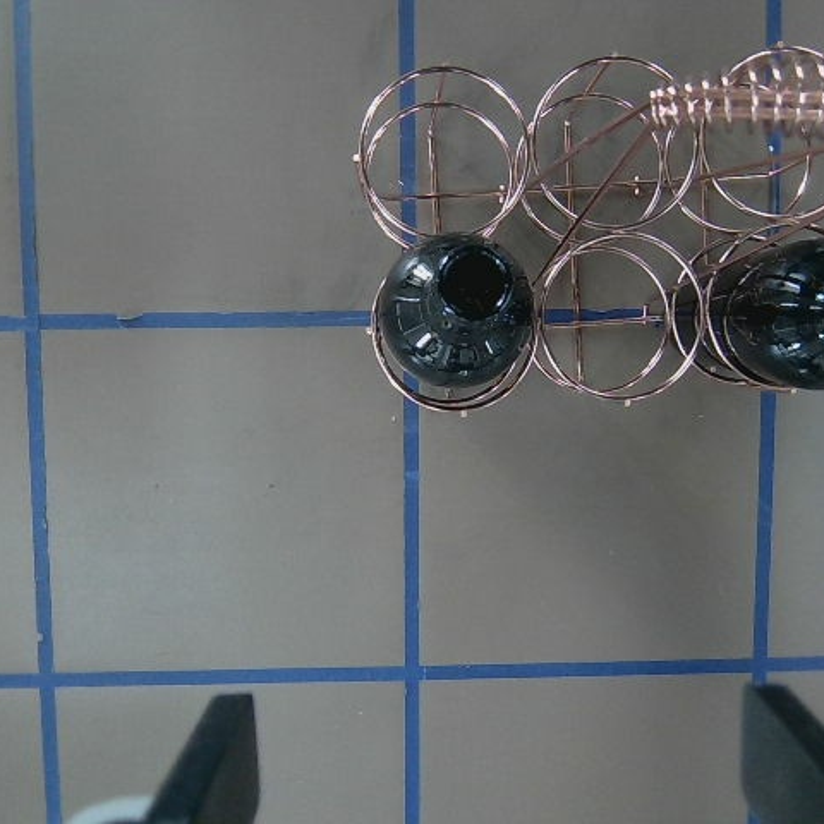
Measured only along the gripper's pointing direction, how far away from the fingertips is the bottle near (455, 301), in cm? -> Approx. 11.4 centimetres.
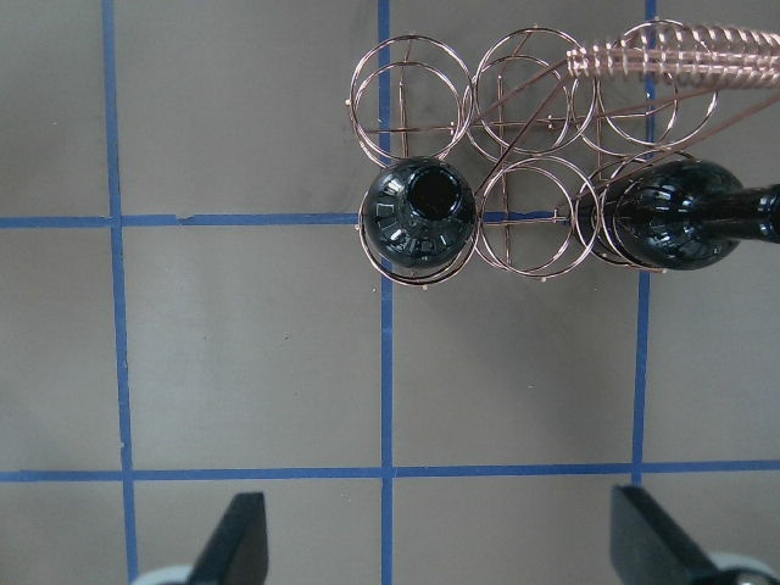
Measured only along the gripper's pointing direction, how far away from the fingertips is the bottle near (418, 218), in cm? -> Approx. 10.9 centimetres.
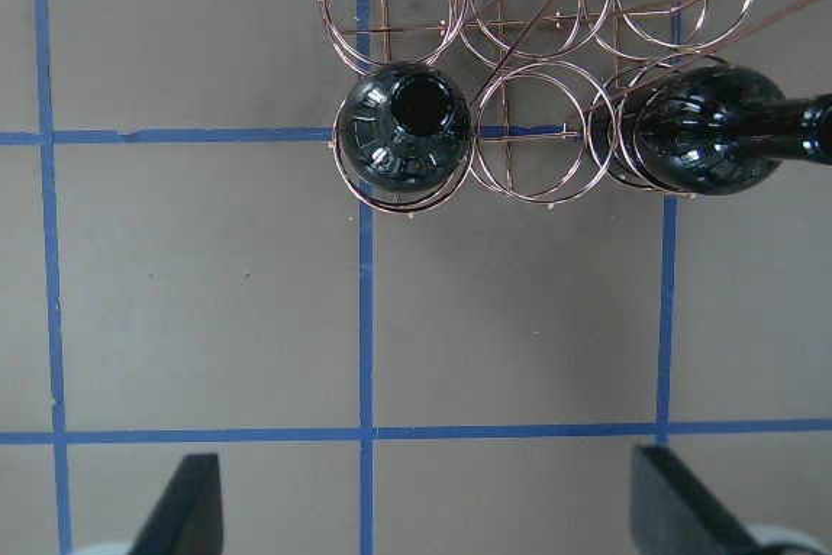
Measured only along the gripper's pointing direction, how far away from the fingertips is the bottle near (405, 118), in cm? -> Approx. 11.2 centimetres.
